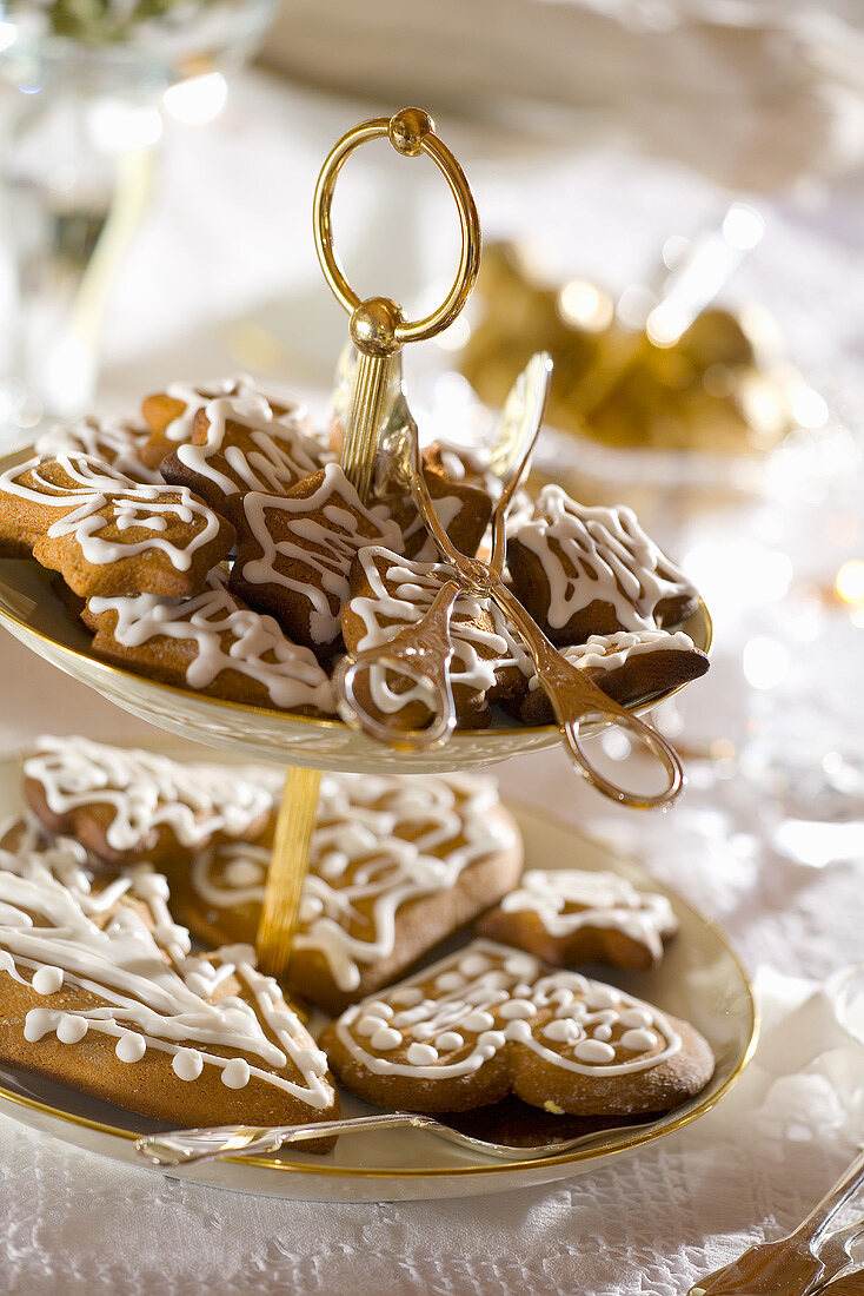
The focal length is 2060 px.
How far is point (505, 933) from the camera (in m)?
0.576
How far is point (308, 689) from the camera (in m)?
0.452
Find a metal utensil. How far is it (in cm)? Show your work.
Location: (360, 1124)
Edge pixels: (134, 1148), (656, 1116)
Size in the image = sqrt((656 - 134)^2 + (1148 - 1116)^2) = 523 px
Actual size ≈ 11.5 cm
Distance = focal length * actual size / size in the image = 2060 * 11.5 / 523 = 45.3 cm
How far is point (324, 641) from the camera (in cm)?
47.5
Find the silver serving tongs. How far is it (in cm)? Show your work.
Location: (486, 582)
Edge pixels: (400, 388), (615, 800)
Size in the image = sqrt((615 - 400)^2 + (800 - 388)^2) = 465 px
Actual size ≈ 10.3 cm
Distance = focal length * actual size / size in the image = 2060 * 10.3 / 465 = 45.6 cm
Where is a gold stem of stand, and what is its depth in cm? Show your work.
Location: (286, 870)
Edge pixels: (268, 973), (305, 772)
Size in the image = sqrt((305 - 268)^2 + (973 - 772)^2) = 204 px
Actual size ≈ 5.4 cm
Distance = focal length * actual size / size in the image = 2060 * 5.4 / 204 = 54.5 cm
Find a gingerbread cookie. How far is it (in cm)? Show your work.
Location: (516, 1042)
Edge pixels: (325, 1031), (710, 1053)
Size in the image = sqrt((710 - 325)^2 + (1053 - 1031)^2) = 386 px
Actual size ≈ 9.6 cm
Distance = focal length * actual size / size in the image = 2060 * 9.6 / 386 = 51.2 cm
